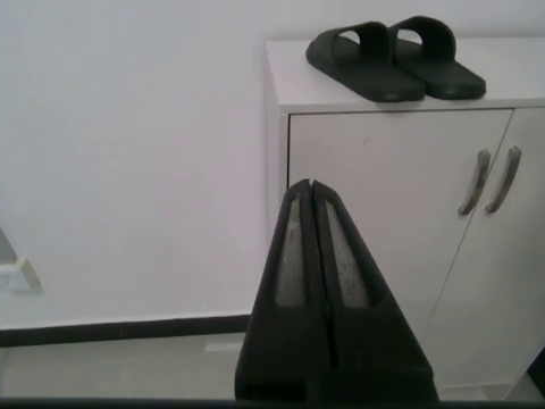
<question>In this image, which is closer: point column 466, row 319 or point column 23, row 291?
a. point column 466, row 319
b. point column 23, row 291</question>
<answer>a.</answer>
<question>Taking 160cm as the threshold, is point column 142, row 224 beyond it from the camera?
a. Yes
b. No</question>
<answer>b.</answer>
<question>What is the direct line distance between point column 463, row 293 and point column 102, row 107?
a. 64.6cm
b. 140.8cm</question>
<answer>a.</answer>
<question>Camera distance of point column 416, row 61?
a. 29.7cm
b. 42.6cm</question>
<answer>b.</answer>
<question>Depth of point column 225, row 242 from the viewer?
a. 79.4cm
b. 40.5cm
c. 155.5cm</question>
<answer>a.</answer>
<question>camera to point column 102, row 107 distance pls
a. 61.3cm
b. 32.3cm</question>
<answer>a.</answer>
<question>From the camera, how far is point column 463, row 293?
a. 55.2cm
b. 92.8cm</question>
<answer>a.</answer>
